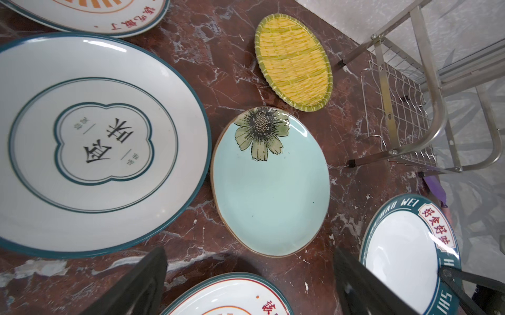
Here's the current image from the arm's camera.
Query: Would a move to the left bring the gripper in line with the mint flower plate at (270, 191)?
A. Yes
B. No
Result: B. No
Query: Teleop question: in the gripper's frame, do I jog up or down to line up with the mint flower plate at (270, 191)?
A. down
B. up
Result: A. down
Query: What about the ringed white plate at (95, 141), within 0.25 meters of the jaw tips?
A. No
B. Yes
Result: B. Yes
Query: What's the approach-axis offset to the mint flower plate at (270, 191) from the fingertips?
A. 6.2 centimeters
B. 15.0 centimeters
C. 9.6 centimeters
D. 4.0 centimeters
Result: B. 15.0 centimeters
